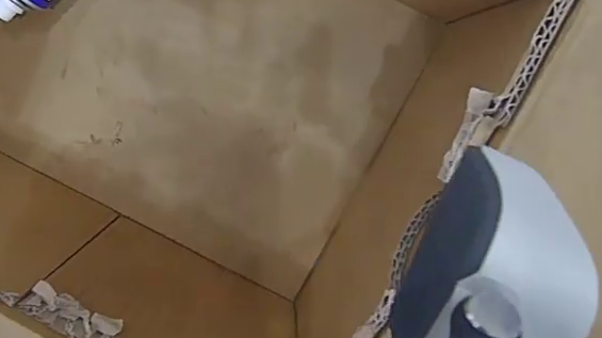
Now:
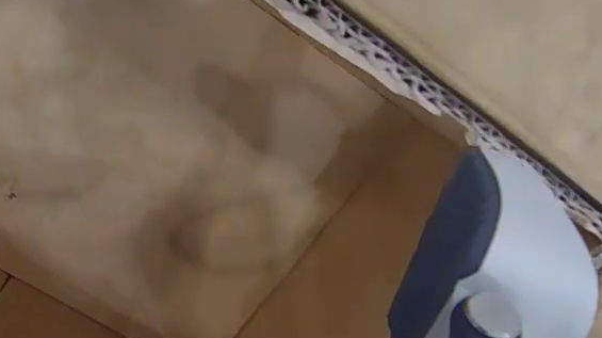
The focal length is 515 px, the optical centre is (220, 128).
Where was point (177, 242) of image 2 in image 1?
[252, 167]
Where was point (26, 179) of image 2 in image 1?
[130, 127]
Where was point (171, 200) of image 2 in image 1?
[241, 129]
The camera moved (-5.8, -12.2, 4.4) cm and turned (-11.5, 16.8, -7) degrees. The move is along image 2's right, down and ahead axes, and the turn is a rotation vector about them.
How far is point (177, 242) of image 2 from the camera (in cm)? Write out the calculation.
In image 1: (252, 167)
Lens distortion: small
Corrected for the turn = (252, 167) rotated by (11.5, -16.8, 7) degrees = (100, 57)
Parallax in y = 57 - 242 = -185 px
Pixels from centre = 57 - 128 = -71 px
Depth = (focal length * move down - pixels from centre * move ahead) / parallax = (515 * (-12.2) - (-71) * 4.4) / (-185) = (-6283 - (-312.4)) / (-185) = -5970.6 / (-185) = 32.3 cm
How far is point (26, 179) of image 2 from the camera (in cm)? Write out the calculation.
In image 1: (130, 127)
Lens distortion: small
Corrected for the turn = (130, 127) rotated by (11.5, -16.8, 7) degrees = (-36, -7)
Parallax in y = -7 - 179 = -186 px
Pixels from centre = -7 - 128 = -135 px
Depth = (focal length * move down - pixels from centre * move ahead) / parallax = (515 * (-12.2) - (-135) * 4.4) / (-186) = (-6283 - (-594)) / (-186) = -5689 / (-186) = 30.6 cm
